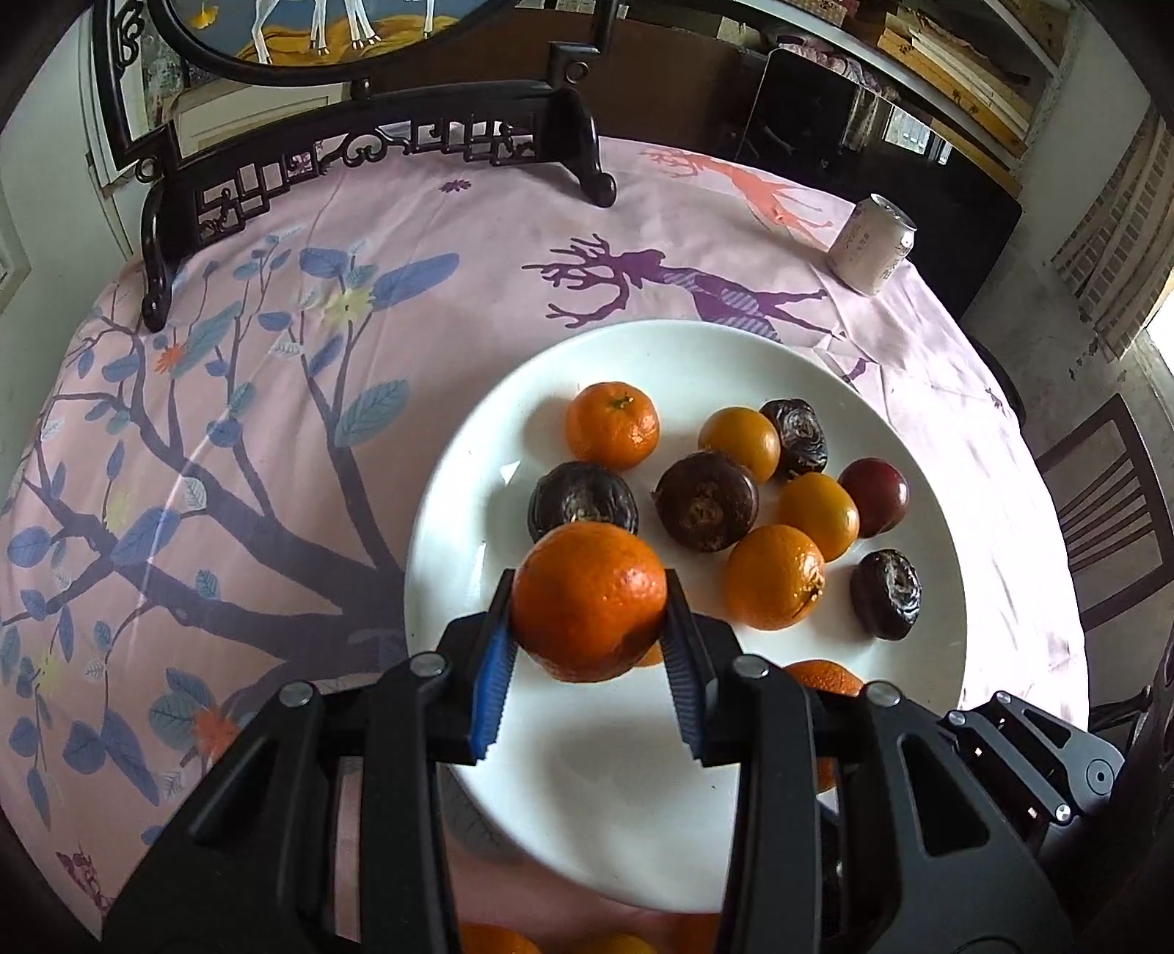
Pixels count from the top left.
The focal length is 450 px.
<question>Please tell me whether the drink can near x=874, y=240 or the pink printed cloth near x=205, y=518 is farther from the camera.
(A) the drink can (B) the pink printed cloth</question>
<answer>A</answer>
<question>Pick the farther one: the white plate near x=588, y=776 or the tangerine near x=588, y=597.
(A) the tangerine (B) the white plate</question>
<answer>B</answer>
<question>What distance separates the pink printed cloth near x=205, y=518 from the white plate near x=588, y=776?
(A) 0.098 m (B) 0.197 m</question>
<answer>B</answer>
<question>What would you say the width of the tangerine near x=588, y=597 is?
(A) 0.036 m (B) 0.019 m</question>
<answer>A</answer>
